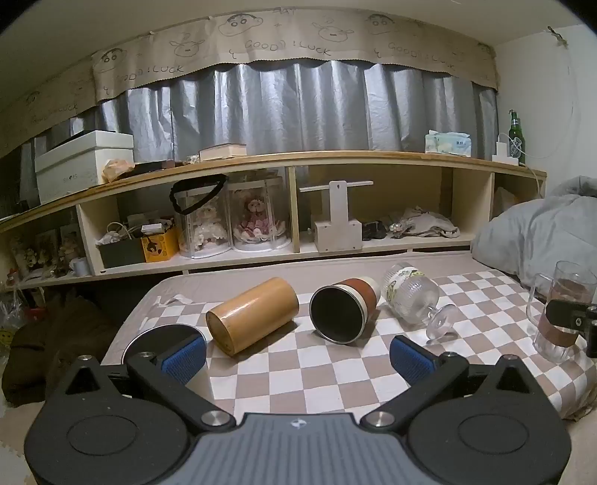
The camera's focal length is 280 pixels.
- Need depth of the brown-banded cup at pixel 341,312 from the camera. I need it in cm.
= 38.3
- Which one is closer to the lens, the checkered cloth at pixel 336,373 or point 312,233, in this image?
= checkered cloth at pixel 336,373
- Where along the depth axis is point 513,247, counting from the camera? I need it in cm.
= 61.5
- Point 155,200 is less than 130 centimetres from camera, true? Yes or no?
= yes
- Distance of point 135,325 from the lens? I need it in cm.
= 53.4
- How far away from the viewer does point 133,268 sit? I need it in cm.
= 80.2
